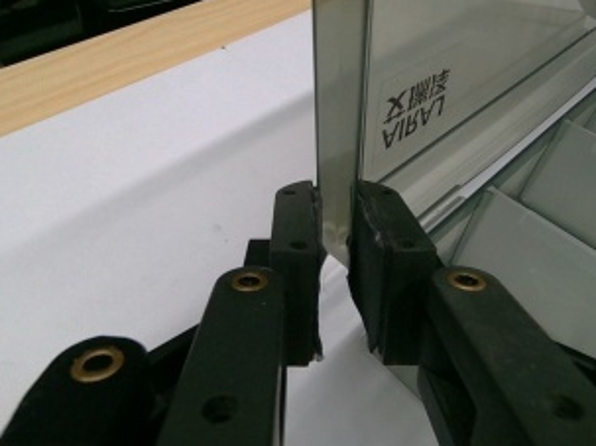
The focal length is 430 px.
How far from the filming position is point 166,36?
0.30 metres

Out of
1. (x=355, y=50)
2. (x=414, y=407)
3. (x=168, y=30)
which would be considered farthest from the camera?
(x=168, y=30)

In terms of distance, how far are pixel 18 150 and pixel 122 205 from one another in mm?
65

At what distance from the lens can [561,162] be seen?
0.500 ft

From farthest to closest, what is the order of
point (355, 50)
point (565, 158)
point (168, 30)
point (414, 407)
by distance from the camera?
1. point (168, 30)
2. point (565, 158)
3. point (414, 407)
4. point (355, 50)

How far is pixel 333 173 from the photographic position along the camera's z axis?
0.09 metres

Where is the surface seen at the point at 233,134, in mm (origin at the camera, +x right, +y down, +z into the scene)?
(-30, -42, 201)

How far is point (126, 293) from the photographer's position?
0.489 feet

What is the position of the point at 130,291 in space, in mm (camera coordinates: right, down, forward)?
(-58, 24, 150)

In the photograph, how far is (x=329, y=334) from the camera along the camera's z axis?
140mm

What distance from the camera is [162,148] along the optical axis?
19.5 cm

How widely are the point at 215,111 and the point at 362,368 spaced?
14.2 centimetres

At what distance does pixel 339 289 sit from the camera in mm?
147

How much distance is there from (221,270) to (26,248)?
0.244ft

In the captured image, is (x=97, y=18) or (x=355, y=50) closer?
(x=355, y=50)

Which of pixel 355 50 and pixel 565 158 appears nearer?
pixel 355 50

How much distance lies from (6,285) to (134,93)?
115 millimetres

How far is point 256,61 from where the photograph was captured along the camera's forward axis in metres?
0.24

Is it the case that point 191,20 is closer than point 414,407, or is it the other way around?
point 414,407

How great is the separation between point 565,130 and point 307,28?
17.2 centimetres

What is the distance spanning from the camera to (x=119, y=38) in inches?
11.68

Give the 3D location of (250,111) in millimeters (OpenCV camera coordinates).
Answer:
(-23, -56, 212)

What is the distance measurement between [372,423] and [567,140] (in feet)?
0.38
